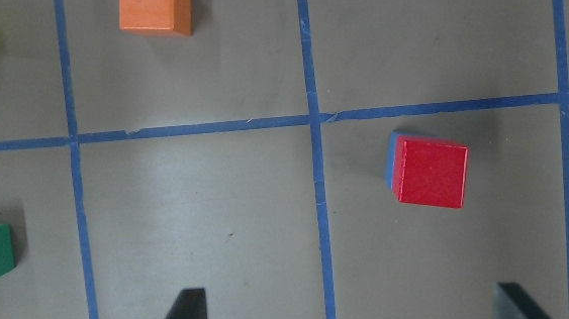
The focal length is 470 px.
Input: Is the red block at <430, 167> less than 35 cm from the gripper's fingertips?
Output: Yes.
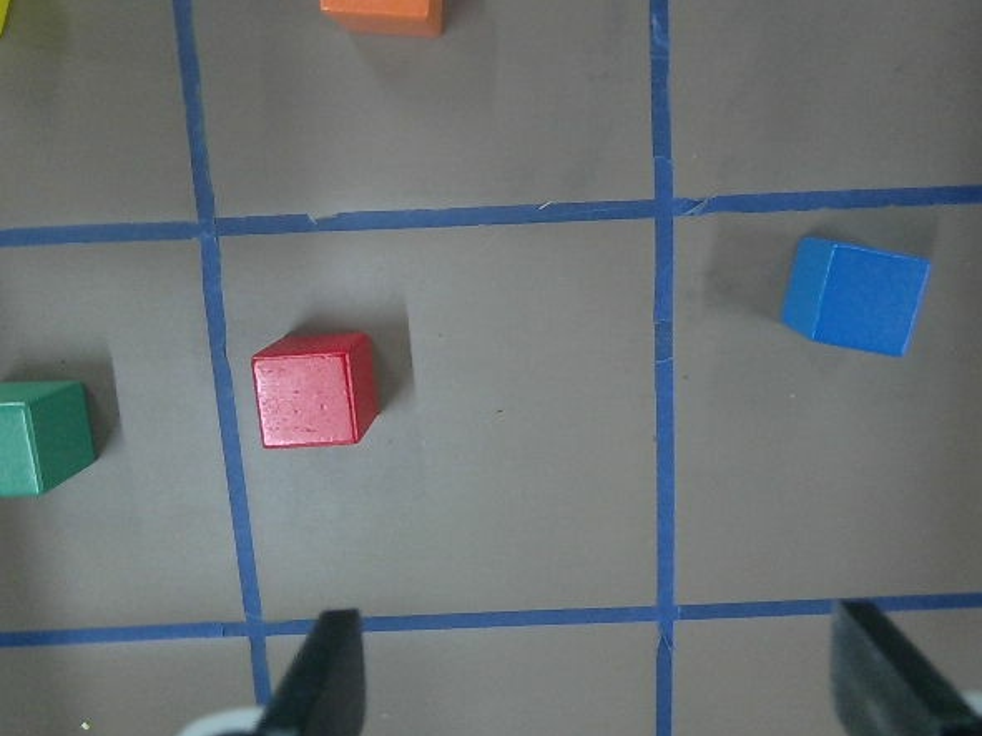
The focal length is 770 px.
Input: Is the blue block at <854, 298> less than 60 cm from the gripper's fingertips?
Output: Yes.
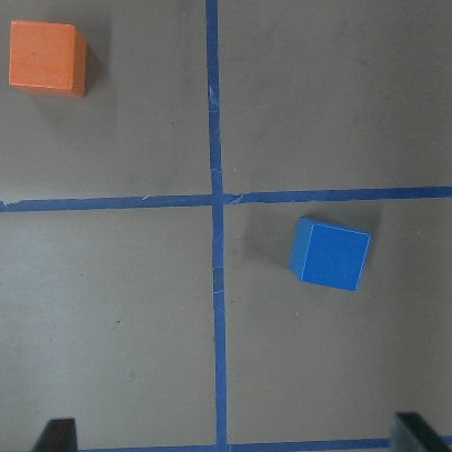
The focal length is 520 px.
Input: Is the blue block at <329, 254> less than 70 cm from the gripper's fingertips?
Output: Yes.
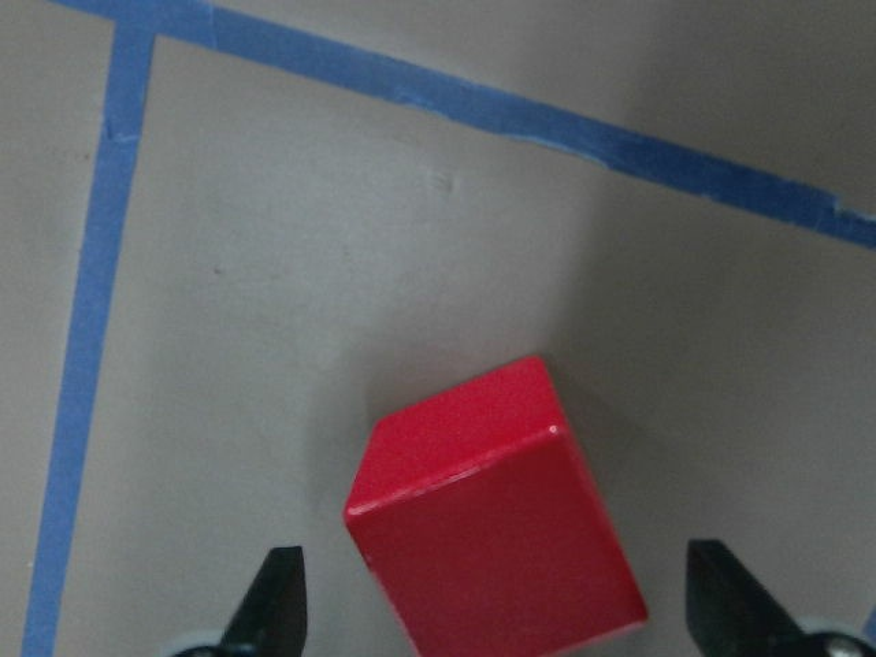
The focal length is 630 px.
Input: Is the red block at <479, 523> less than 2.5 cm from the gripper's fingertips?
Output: No.
